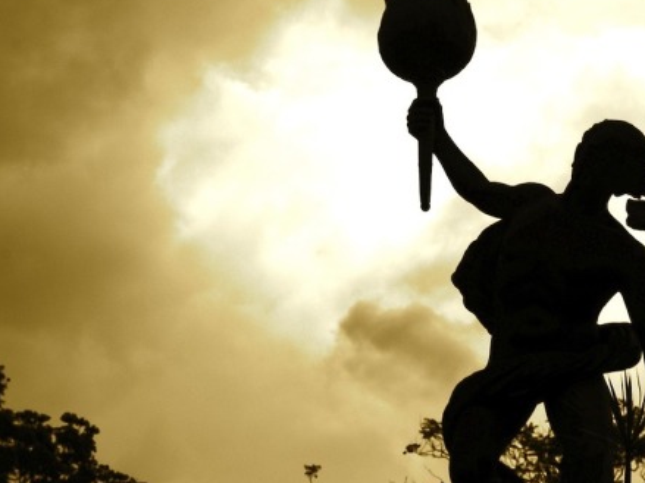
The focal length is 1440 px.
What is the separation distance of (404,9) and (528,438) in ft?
35.6

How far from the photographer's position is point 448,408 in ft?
23.8

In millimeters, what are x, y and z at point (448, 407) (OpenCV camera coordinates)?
(634, 835, 7250)

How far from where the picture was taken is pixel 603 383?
7297mm

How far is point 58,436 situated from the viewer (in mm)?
20111

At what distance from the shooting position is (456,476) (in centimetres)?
705

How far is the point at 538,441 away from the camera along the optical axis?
58.6 feet

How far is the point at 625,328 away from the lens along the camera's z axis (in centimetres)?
741

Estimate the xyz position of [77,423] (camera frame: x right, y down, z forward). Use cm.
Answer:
(-355, 264, 2062)

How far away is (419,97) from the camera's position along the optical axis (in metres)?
8.12

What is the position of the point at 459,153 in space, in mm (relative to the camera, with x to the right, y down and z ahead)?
(758, -490, 8029)

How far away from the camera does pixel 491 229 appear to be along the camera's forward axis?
25.4 feet

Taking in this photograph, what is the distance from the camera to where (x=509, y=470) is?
7.20 m
